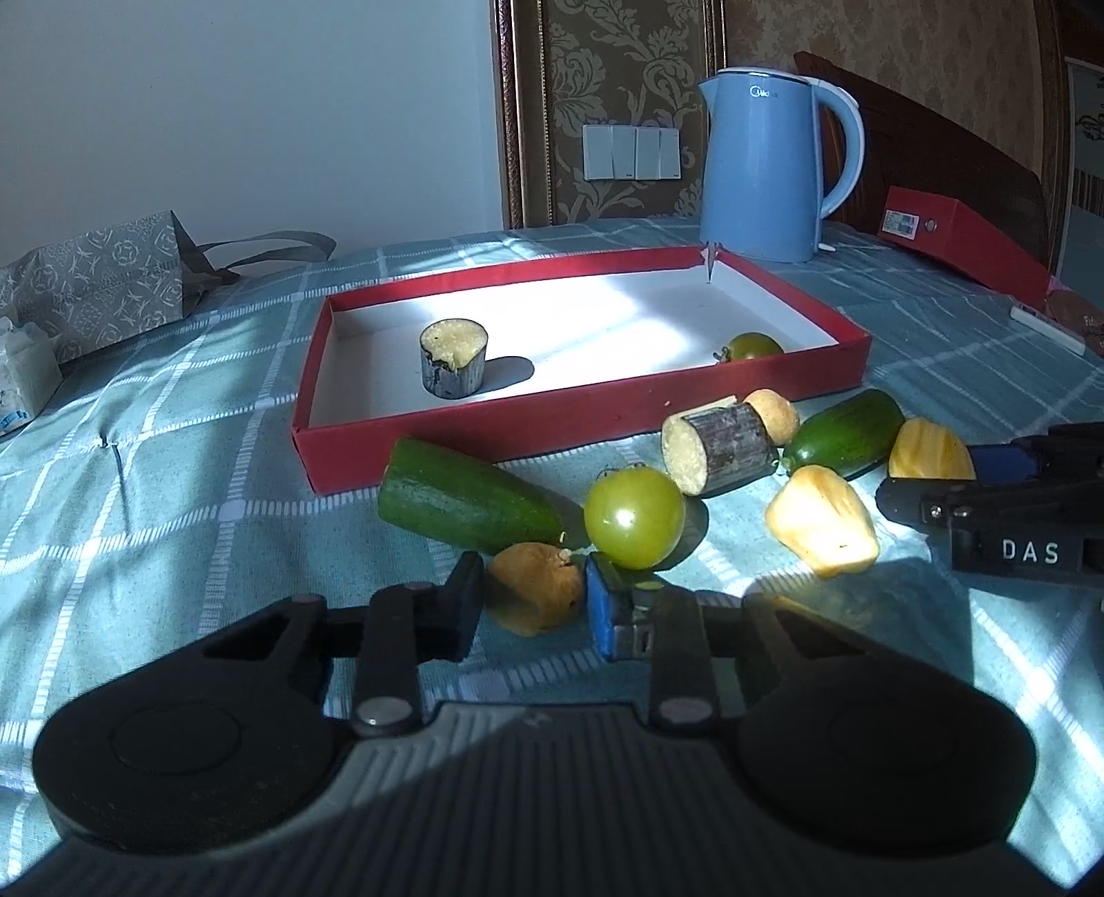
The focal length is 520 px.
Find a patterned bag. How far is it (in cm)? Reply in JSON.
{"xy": [143, 288], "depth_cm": 40.2}
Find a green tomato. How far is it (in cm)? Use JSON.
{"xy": [634, 512], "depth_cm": 16.1}
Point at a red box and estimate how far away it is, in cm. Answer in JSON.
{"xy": [937, 225], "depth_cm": 52.4}
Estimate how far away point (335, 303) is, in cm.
34.1
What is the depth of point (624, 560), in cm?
16.2
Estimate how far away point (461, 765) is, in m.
0.050
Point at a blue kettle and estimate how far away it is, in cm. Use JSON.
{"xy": [764, 203], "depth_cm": 50.4}
